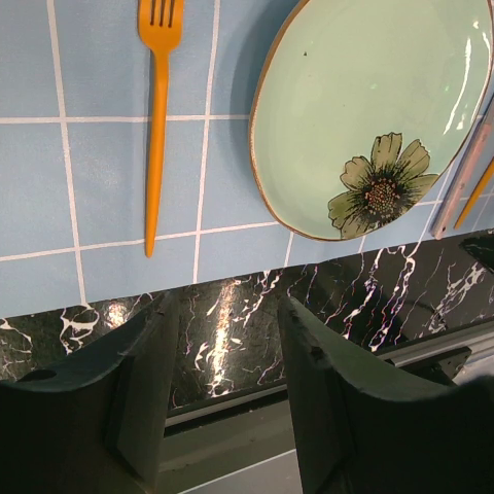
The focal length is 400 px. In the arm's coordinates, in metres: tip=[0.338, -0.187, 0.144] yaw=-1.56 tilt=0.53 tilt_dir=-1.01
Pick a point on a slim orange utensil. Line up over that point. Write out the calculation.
Slim orange utensil: at (161, 15)
Where the gripper would land: (137, 174)
Offset right in the picture ≈ 0.021 m
Offset up in the picture ≈ 0.084 m
Picture right, in the arm's axes = (cos(yaw), sin(yaw)) = (cos(-1.56), sin(-1.56)) = (0.011, -1.000)
Picture up, in the arm's axes = (-sin(yaw), cos(yaw)) = (1.000, 0.011)
Move = offset right × picture right + offset up × picture up = 0.021 × (0.011, -1.000) + 0.084 × (1.000, 0.011) = (0.084, -0.020) m
Goal = tip + move = (0.338, -0.187) + (0.084, -0.020) = (0.422, -0.207) m
Length of the move = √(0.084² + (-0.020)²) = 0.086 m
Lined up already (within 0.02 m)? 0.086 ≥ 0.02, so no
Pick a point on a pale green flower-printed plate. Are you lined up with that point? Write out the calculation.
Pale green flower-printed plate: at (373, 86)
Where the gripper would land: (137, 174)
Offset right in the picture ≈ 0.165 m
Offset up in the picture ≈ 0.039 m
Picture right, in the arm's axes = (cos(yaw), sin(yaw)) = (cos(-1.56), sin(-1.56)) = (0.011, -1.000)
Picture up, in the arm's axes = (-sin(yaw), cos(yaw)) = (1.000, 0.011)
Move = offset right × picture right + offset up × picture up = 0.165 × (0.011, -1.000) + 0.039 × (1.000, 0.011) = (0.041, -0.165) m
Goal = tip + move = (0.338, -0.187) + (0.041, -0.165) = (0.379, -0.352) m
Length of the move = √(0.041² + (-0.165)²) = 0.170 m
Lined up (within 0.02 m)? 0.170 ≥ 0.02, so no
